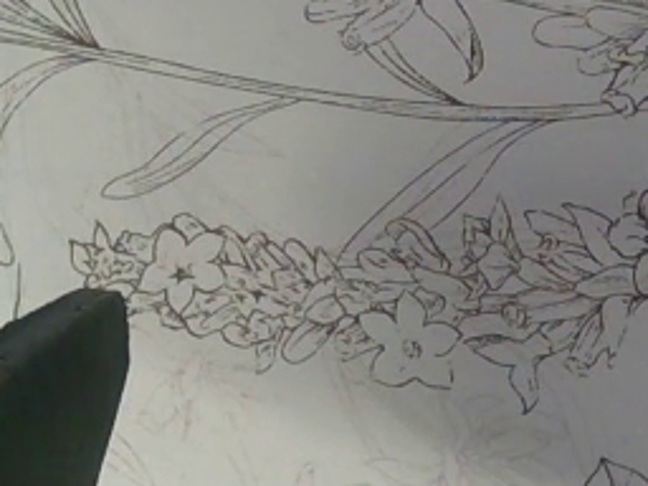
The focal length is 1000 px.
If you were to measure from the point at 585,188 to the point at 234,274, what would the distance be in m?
0.078

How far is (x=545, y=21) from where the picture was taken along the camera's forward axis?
211 millimetres

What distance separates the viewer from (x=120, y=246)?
0.221m

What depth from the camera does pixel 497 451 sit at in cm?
20.7

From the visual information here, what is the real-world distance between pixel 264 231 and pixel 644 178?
0.269 feet

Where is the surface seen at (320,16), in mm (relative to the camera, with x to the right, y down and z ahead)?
(-1, -50, 218)

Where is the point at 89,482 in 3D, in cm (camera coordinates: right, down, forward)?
(-3.1, 3.2, 13.9)

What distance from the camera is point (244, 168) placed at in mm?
219

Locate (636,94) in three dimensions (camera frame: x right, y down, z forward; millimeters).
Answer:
(67, -32, 207)

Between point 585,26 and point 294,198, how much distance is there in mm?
73

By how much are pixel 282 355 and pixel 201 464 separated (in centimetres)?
2.9

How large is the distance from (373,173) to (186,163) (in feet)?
0.135

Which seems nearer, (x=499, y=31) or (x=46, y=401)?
(x=46, y=401)

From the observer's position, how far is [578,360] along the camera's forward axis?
0.206 meters

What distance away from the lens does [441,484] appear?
208 mm

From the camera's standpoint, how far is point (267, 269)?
0.216m

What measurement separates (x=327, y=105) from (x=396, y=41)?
0.80 inches

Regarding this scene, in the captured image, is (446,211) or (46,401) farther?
(446,211)

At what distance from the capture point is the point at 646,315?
8.03 inches

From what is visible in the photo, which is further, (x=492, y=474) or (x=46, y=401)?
(x=492, y=474)

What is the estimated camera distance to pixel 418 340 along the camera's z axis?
211 mm
